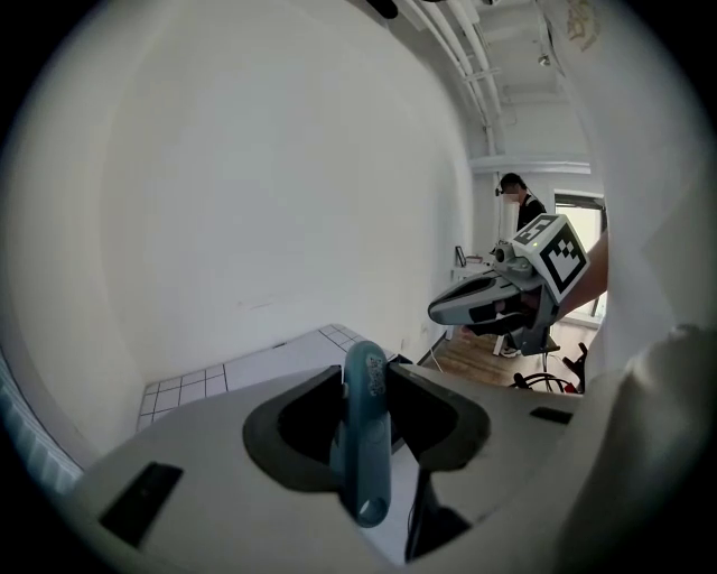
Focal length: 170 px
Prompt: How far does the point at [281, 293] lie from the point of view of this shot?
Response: Looks like 44.4cm.

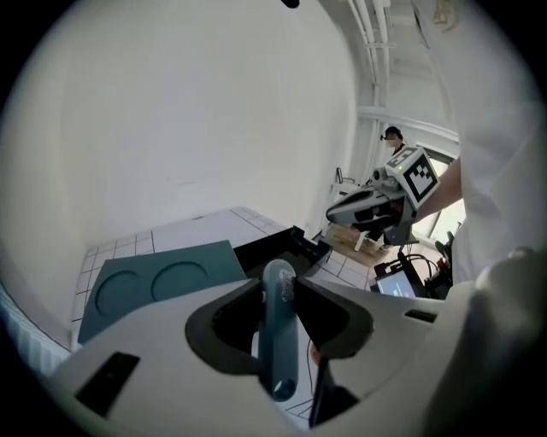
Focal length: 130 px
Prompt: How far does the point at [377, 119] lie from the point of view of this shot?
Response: Looks like 155.4cm.

